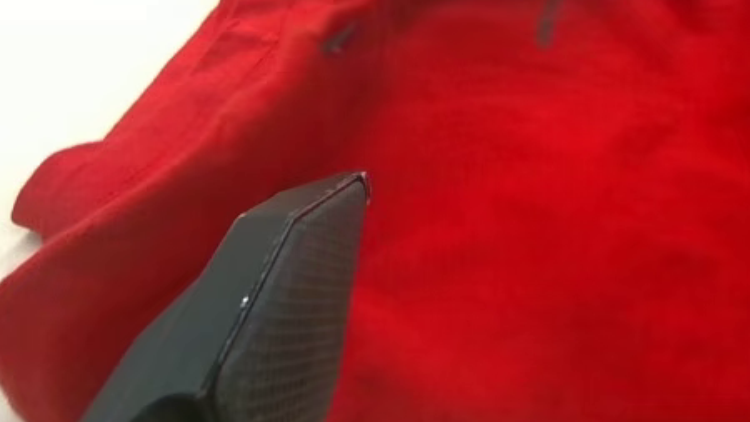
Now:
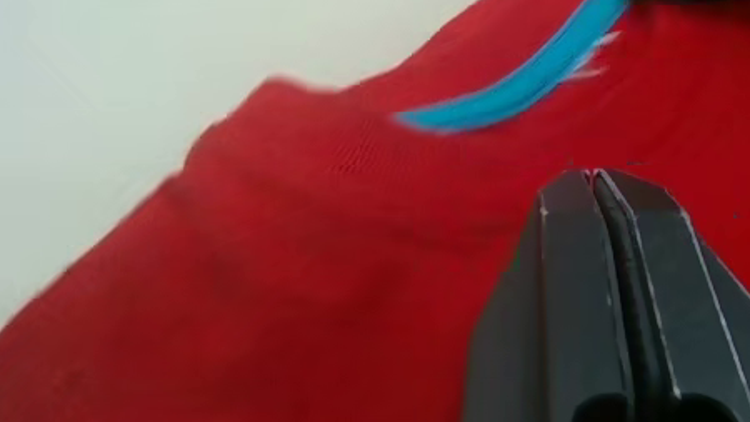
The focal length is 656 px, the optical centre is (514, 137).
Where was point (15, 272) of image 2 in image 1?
out of view
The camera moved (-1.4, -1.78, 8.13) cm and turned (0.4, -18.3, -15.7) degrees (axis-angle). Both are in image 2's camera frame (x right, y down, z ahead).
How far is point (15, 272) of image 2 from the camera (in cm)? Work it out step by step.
Match in image 1: out of view, so can't triangulate
Estimated depth ≈ 11.8 cm
